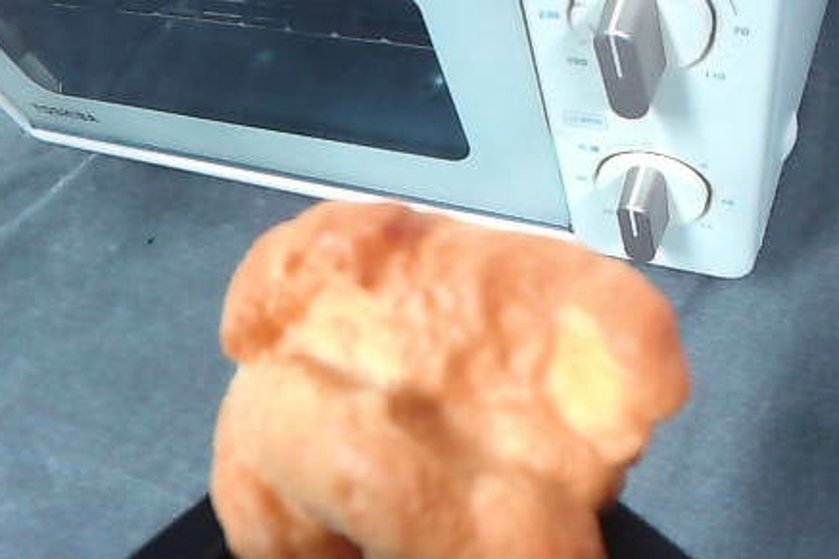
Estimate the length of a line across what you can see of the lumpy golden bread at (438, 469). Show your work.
Real size ≈ 4.7 cm
Edges: (212, 469), (628, 469)
Apparent size = 628 - 212 = 416 px
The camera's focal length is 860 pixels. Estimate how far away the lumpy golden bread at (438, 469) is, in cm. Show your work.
Distance from the camera = focal length · real size / apparent size = 860 · 4.7 / 416 = 9.7 cm
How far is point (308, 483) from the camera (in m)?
0.09
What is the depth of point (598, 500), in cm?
9.5
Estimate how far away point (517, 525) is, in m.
0.09
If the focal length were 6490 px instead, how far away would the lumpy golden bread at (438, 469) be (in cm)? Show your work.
Distance from the camera = focal length · real size / apparent size = 6490 · 4.7 / 416 = 73.3 cm
